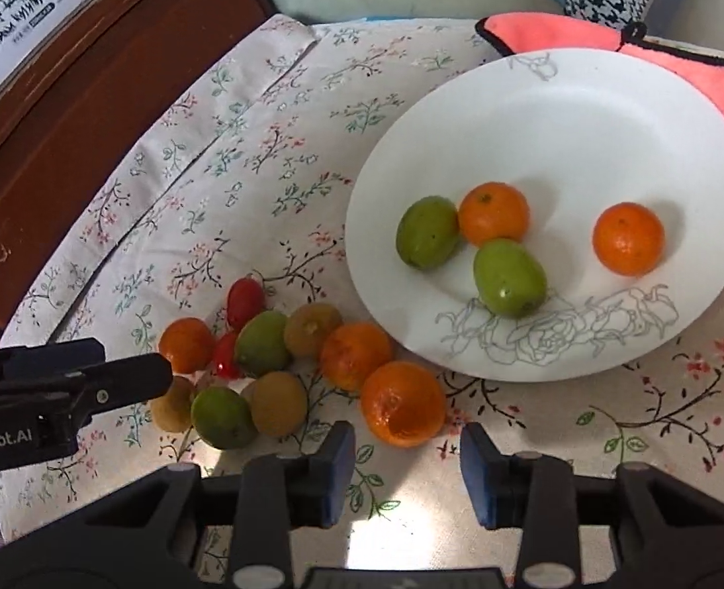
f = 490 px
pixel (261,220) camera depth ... 0.317 m
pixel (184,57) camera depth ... 0.434 m
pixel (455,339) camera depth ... 0.199 m
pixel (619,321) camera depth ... 0.168 m
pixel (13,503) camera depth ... 0.299 m
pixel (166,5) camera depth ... 0.395 m
